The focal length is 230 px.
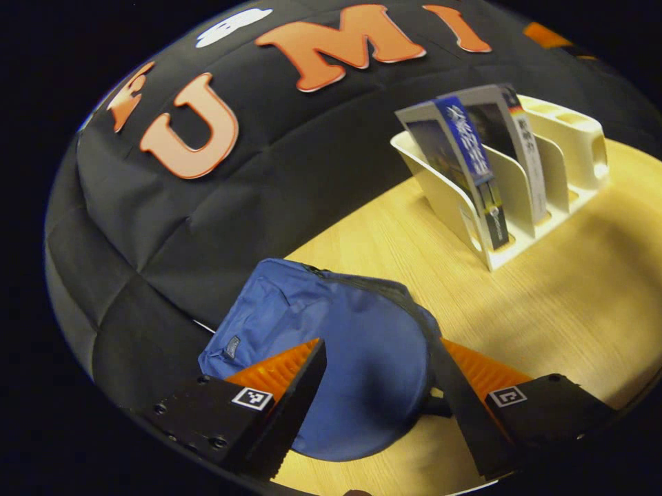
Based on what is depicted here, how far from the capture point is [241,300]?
17.57 inches

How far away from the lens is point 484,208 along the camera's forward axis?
0.704ft

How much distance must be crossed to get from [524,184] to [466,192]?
3.09 inches

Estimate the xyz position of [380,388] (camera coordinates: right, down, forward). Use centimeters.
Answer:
(4.2, 16.0, 17.5)

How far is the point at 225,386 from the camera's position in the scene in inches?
2.89

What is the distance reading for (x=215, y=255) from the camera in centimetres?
70.5

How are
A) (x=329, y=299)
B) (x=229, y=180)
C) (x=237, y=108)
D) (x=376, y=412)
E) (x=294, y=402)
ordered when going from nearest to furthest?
(x=294, y=402), (x=376, y=412), (x=329, y=299), (x=237, y=108), (x=229, y=180)

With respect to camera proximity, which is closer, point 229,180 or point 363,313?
point 363,313

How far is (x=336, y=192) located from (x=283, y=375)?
0.60 meters

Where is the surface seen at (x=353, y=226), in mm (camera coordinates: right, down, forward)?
(63, -71, 625)

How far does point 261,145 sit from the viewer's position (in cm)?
50.6

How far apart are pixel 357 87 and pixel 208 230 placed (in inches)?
25.48

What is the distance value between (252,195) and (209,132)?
25.9cm

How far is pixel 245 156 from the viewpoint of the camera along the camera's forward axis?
521mm

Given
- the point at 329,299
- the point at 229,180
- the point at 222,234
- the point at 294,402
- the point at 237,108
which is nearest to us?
the point at 294,402

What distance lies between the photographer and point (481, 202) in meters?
0.21

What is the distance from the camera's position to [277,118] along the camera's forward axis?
45.8cm

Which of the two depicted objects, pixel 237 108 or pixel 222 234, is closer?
pixel 237 108

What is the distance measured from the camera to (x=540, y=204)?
208 mm

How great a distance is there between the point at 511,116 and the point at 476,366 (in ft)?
0.90

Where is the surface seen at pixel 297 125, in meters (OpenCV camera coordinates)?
(-0.101, -0.352, 0.478)

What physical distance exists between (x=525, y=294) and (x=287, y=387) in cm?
29.4

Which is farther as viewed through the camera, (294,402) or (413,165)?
(413,165)
